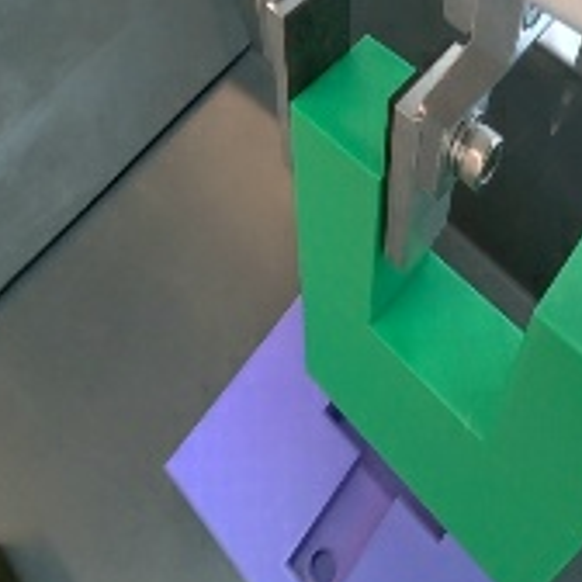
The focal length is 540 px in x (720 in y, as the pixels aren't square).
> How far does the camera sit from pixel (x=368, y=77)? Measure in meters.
0.142
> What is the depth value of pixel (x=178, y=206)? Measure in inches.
21.1
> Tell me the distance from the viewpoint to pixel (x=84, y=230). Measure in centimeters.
53.6
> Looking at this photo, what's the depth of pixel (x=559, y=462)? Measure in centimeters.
12.3
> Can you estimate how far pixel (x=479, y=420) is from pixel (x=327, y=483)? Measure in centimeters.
23.8
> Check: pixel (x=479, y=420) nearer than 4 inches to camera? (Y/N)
N
